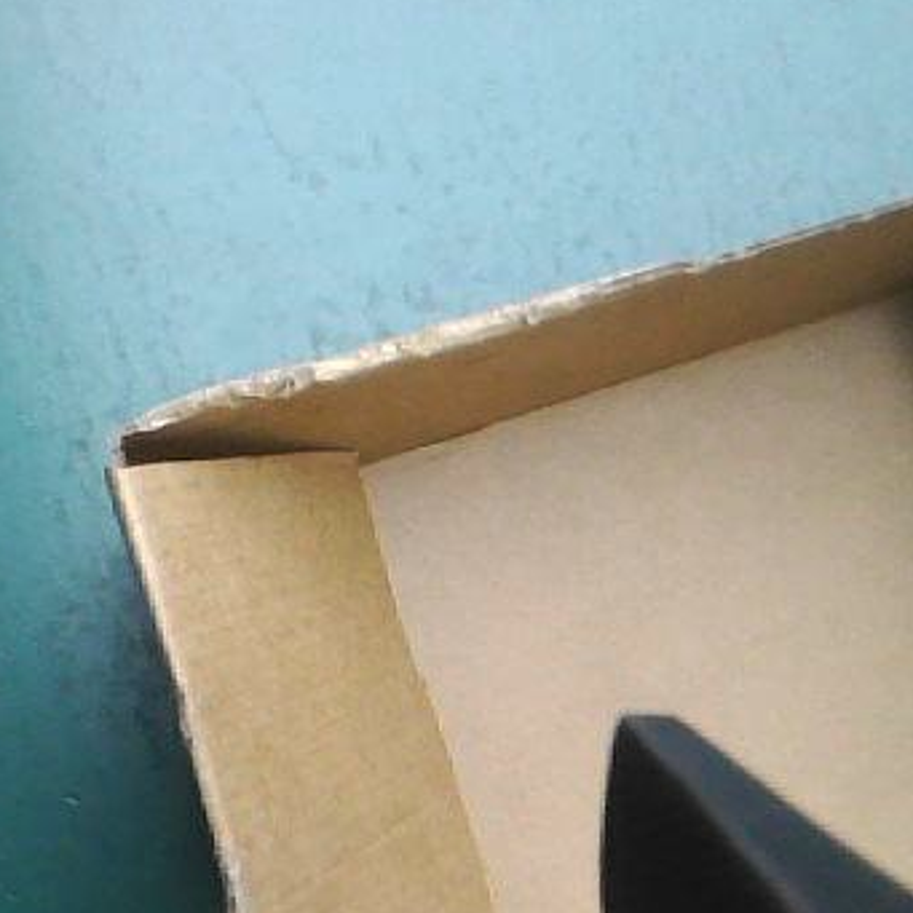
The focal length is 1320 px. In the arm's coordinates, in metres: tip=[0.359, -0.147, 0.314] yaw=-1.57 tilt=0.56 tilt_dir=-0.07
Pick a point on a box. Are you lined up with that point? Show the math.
Box: at (788, 496)
Where the gripper would land: (236, 767)
Error right in the image ≈ 0.148 m
Error up in the image ≈ 0.068 m
Image right, in the arm's axes = (cos(yaw), sin(yaw)) = (cos(-1.57), sin(-1.57)) = (0.001, -1.000)
Image up, in the arm's axes = (-sin(yaw), cos(yaw)) = (1.000, 0.001)
Move = error right × image right + error up × image up = 0.148 × (0.001, -1.000) + 0.068 × (1.000, 0.001) = (0.068, -0.148) m
Goal = tip + move = (0.359, -0.147) + (0.068, -0.148) = (0.427, -0.295) m
Length of the move = √(0.068² + (-0.148)²) = 0.163 m
Lined up (within 0.02 m)? 0.163 ≥ 0.02, so no
